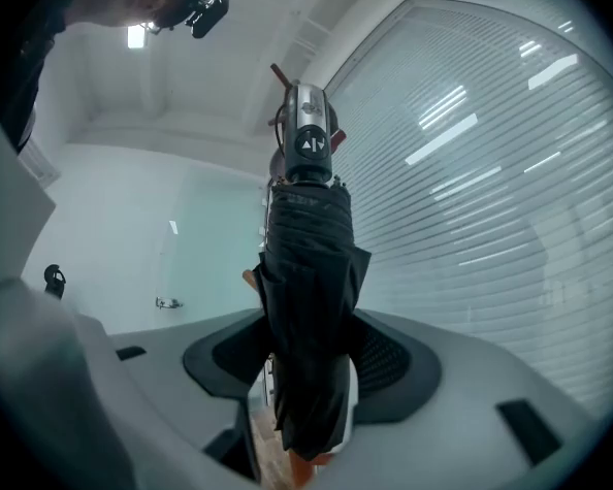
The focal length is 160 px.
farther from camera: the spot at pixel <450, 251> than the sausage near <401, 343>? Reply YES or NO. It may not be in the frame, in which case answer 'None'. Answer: None
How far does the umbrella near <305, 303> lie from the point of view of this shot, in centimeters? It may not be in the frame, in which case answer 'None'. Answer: 8.2 cm
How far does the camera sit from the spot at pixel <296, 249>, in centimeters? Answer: 8.2 cm
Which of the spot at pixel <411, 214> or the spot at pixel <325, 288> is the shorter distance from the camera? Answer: the spot at pixel <325, 288>
